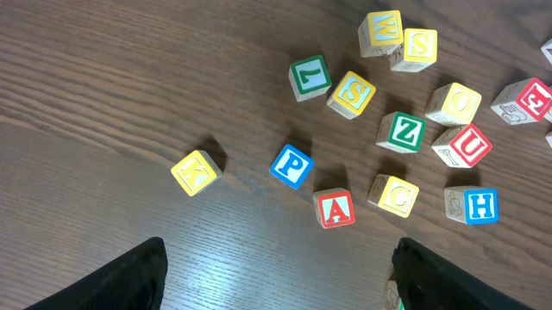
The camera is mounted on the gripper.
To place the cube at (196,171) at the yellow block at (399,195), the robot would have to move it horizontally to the right in the image.
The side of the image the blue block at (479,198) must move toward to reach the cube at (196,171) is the left.
